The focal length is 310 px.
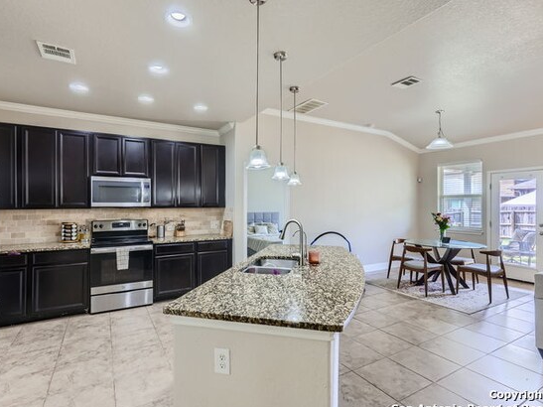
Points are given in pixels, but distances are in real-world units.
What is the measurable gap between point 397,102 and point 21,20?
465cm

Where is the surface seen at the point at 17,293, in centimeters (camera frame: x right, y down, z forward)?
(-282, 100, 334)

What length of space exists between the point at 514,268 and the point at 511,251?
0.31 metres

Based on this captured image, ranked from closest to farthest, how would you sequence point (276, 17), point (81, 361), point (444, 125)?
1. point (276, 17)
2. point (81, 361)
3. point (444, 125)

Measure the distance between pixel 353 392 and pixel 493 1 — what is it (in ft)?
10.8

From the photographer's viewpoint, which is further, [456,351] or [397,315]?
[397,315]

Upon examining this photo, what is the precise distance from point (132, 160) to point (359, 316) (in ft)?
12.0

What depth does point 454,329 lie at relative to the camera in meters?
3.43

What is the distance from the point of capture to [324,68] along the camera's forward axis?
2861 mm

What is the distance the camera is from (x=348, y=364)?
265cm

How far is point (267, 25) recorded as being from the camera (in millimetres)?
2164

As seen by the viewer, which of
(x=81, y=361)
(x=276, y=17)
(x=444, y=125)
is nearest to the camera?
(x=276, y=17)

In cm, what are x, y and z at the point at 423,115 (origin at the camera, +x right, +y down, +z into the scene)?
(267, -155, 546)

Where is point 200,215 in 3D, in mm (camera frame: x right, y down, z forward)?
(-1182, 205, 5022)

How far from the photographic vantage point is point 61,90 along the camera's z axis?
334 centimetres

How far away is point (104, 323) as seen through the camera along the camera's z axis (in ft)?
11.5

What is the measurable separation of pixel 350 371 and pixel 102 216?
369 centimetres

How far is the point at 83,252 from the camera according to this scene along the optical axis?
3692 mm

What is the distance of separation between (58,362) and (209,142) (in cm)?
357

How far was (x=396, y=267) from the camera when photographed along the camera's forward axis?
659cm

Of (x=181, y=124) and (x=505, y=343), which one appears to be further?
(x=181, y=124)

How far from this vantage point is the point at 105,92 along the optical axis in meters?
3.42

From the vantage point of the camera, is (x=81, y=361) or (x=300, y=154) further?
(x=300, y=154)
